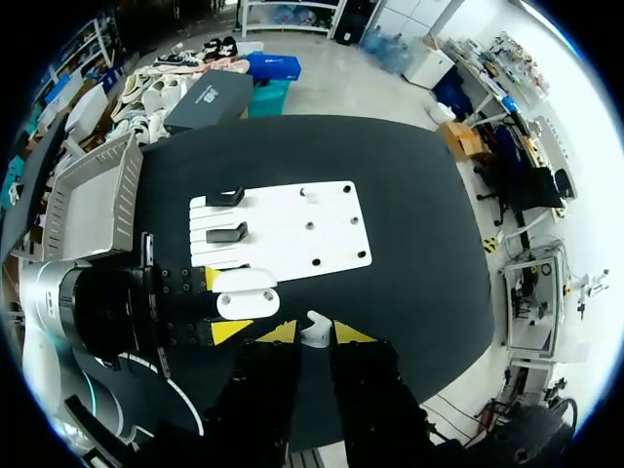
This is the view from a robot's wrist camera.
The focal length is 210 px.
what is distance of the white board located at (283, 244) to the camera about 12.7 inches
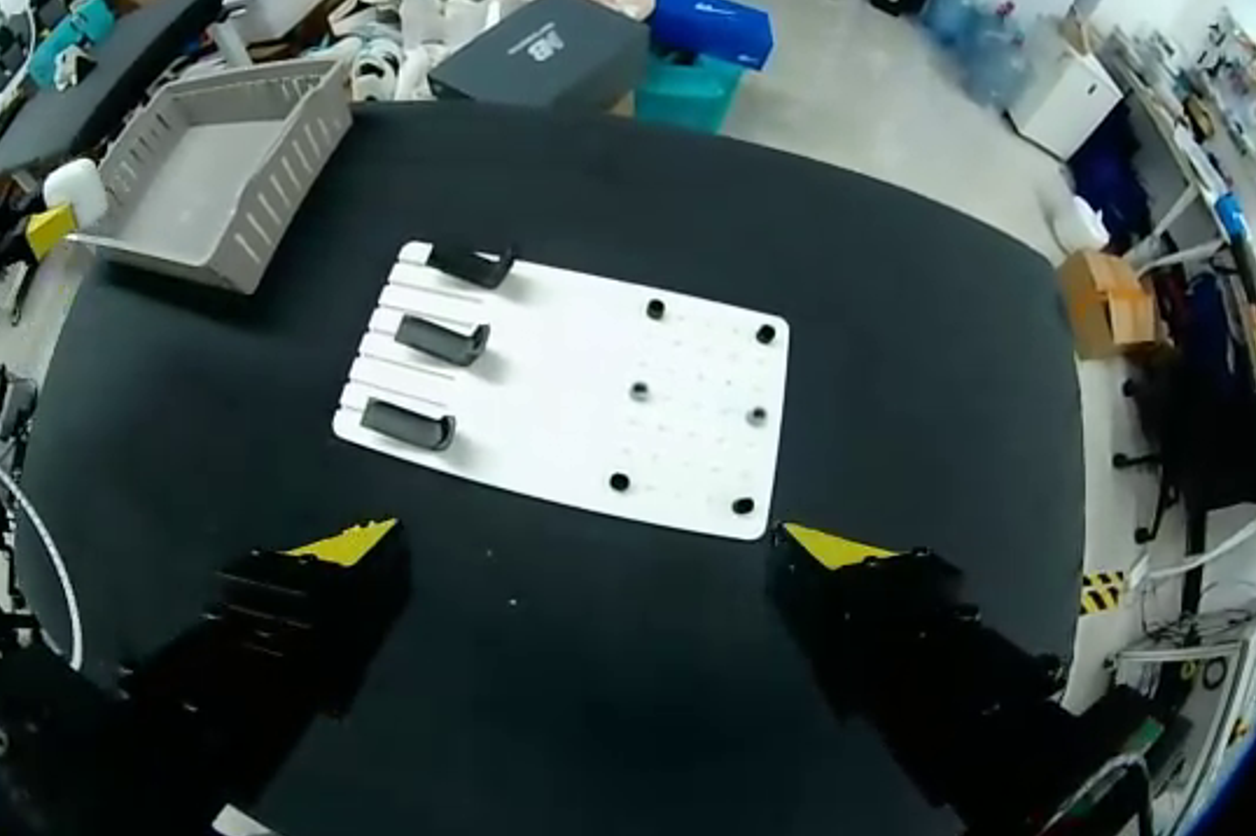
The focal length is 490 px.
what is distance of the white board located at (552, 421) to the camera about 12.3 inches
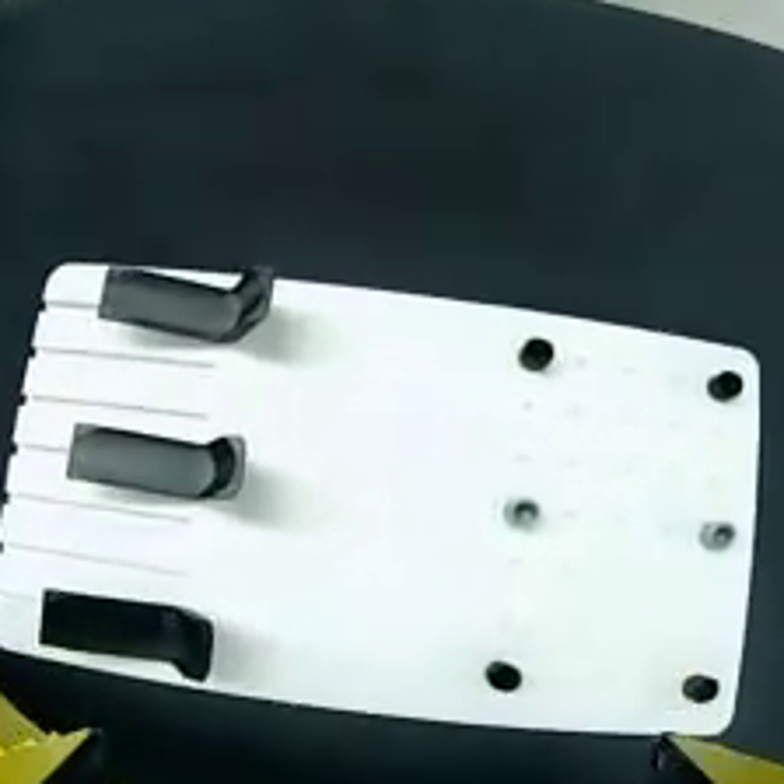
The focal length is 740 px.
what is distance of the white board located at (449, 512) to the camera about 10.6 inches
